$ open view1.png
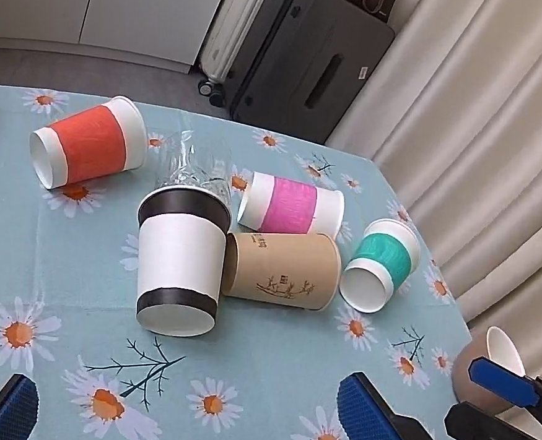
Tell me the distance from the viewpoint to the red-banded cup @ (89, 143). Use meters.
~0.290 m.
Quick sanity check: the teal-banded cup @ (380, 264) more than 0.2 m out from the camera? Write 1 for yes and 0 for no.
1
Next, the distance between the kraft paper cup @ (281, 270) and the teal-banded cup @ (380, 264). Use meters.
~0.125 m.
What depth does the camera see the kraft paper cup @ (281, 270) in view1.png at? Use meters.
~0.299 m.
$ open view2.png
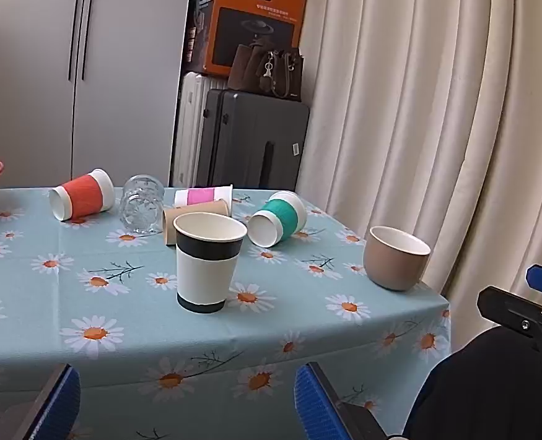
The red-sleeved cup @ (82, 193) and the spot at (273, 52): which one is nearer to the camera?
The red-sleeved cup @ (82, 193).
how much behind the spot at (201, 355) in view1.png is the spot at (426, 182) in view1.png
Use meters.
~0.859 m.
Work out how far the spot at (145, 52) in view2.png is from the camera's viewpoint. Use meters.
~1.666 m.
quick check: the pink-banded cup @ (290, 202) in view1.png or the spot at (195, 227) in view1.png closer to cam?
The spot at (195, 227) in view1.png.
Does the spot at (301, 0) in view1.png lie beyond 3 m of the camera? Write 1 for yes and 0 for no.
0
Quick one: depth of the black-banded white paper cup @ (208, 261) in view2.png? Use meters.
~0.371 m.
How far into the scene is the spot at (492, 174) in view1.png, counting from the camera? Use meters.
~0.938 m.
